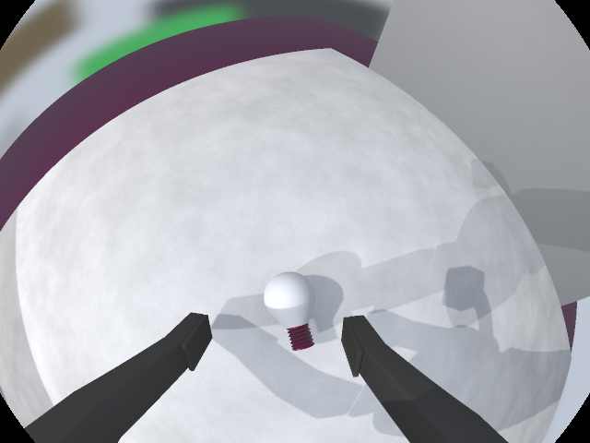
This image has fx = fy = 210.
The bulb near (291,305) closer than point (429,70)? Yep
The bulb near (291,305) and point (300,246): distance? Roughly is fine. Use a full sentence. The 3D distance between the bulb near (291,305) and point (300,246) comes to 2 inches.
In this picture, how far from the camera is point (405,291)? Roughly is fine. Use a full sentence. Point (405,291) appears at a camera distance of 5 inches.
